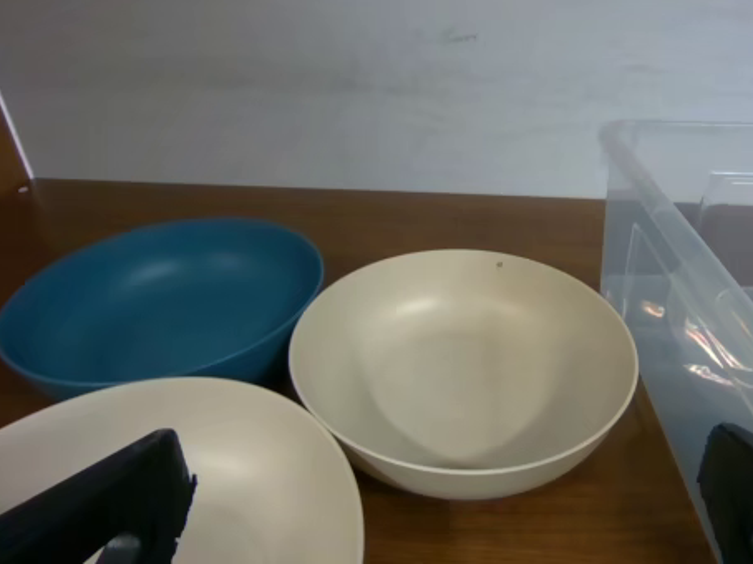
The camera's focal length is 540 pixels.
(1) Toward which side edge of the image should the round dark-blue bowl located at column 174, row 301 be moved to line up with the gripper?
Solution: Right.
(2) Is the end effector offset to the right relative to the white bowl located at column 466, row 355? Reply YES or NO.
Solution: NO.
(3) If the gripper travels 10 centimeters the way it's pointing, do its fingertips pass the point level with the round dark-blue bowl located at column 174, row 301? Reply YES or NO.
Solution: NO.
